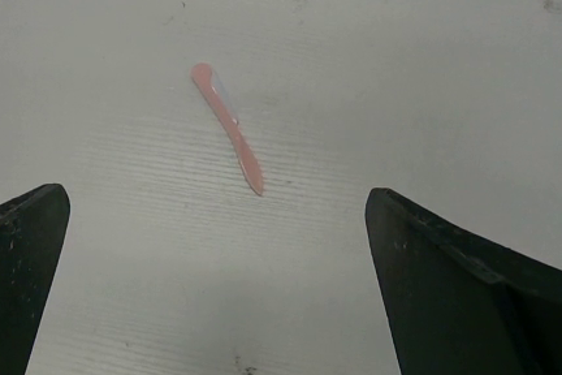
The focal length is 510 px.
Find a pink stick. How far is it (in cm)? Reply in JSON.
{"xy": [229, 129], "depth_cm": 36.8}
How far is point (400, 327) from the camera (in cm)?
12.2
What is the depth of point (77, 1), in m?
0.390
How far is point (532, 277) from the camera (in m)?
0.080
